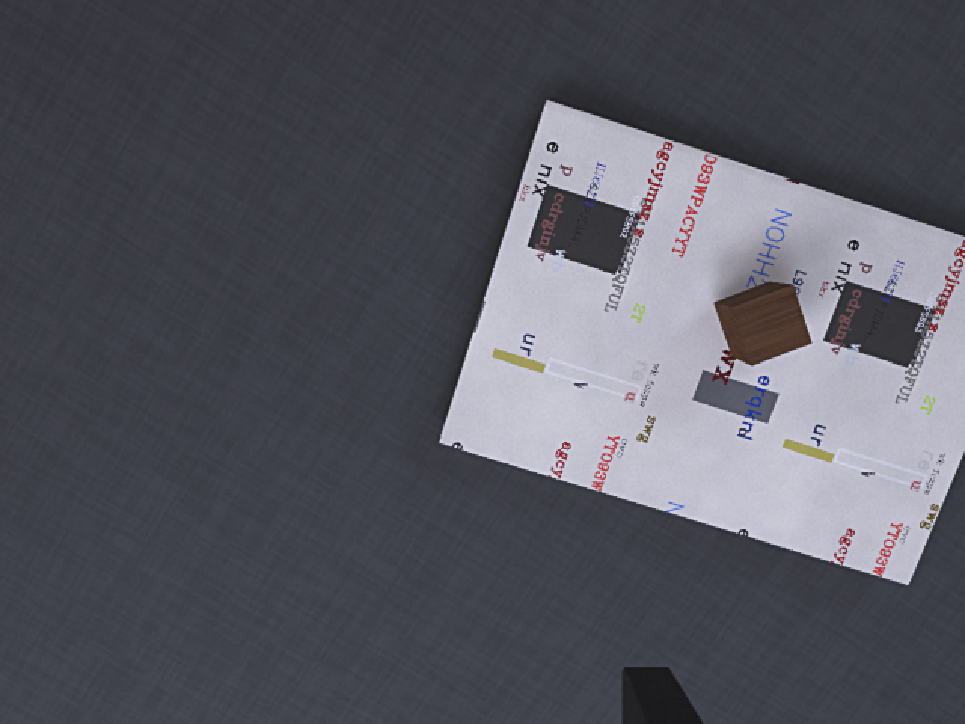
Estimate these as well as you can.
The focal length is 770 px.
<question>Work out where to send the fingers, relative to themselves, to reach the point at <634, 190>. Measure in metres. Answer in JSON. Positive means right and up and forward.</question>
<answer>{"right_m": 0.082, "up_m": 0.075, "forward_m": 0.218}</answer>
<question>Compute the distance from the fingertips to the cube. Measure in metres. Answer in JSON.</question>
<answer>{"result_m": 0.234}</answer>
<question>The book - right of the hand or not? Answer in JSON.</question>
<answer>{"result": true}</answer>
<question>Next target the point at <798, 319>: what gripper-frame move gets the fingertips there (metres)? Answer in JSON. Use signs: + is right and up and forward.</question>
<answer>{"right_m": 0.138, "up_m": 0.028, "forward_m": 0.195}</answer>
